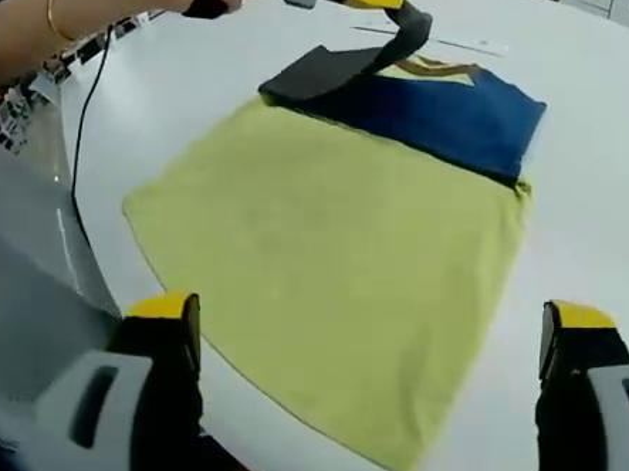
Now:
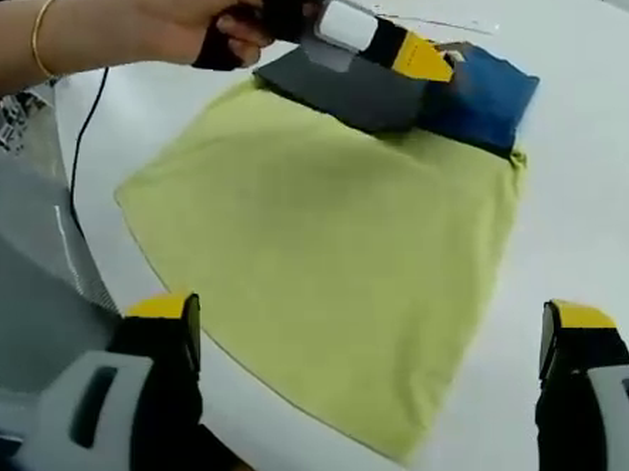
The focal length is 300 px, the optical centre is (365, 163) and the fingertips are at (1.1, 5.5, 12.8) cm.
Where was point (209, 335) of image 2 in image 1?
[212, 345]
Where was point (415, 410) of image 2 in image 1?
[416, 426]
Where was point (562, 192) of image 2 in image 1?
[565, 221]
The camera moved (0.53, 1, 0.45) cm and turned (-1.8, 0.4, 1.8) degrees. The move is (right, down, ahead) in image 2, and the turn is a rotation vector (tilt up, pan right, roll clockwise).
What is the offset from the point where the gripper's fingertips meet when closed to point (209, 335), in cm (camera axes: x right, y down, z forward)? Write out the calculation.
Same point in image 1: (212, 345)
Lens distortion: too large to triangulate
Estimated depth ≈ 15.5 cm
Right of the camera ≈ -10.4 cm
Down from the camera ≈ 11.4 cm
From the fingertips = (right, down, depth) − fingertips = (-10.4, 11.4, 15.5) − (1.1, 5.5, 12.8) = (-11.5, 5.9, 2.7) cm
Is that point where the fingertips would close? no
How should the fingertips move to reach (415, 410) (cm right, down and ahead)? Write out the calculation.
Same point in image 1: (416, 426)
Lens distortion: too large to triangulate
Estimated depth ≈ 11.8 cm
Right of the camera ≈ 2.7 cm
Down from the camera ≈ 13.3 cm
From the fingertips = (right, down, depth) − fingertips = (2.7, 13.3, 11.8) − (1.1, 5.5, 12.8) = (1.6, 7.8, -1.0) cm
Is that point where the fingertips would close? no
